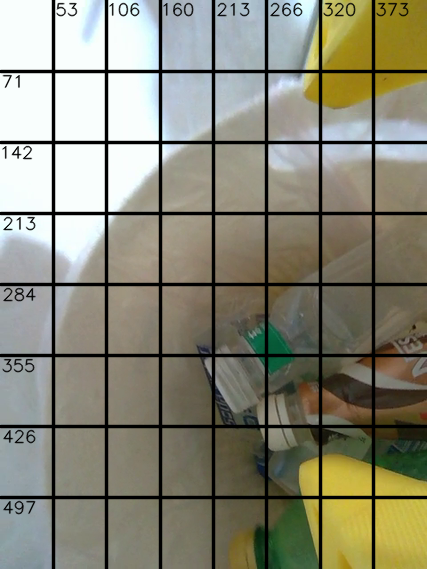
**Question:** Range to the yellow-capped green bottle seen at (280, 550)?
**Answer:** It's about 18.2 centimetres away.

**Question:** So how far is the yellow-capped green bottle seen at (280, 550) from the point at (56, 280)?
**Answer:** roughly 24.1 centimetres

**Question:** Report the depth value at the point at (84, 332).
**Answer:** Estimated at 20.7 centimetres.

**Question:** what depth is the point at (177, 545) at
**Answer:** Around 19.1 centimetres.

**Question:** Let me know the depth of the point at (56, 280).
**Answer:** Maybe 28.5 centimetres.

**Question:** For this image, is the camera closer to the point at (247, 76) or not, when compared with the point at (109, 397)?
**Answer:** Nope

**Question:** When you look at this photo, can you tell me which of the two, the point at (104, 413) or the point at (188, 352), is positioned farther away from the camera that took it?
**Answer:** The point at (188, 352), it's more distant.

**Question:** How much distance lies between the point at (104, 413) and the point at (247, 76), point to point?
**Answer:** approx 44.0 centimetres

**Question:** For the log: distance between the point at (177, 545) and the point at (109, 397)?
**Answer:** That's roughly 9.1 centimetres.

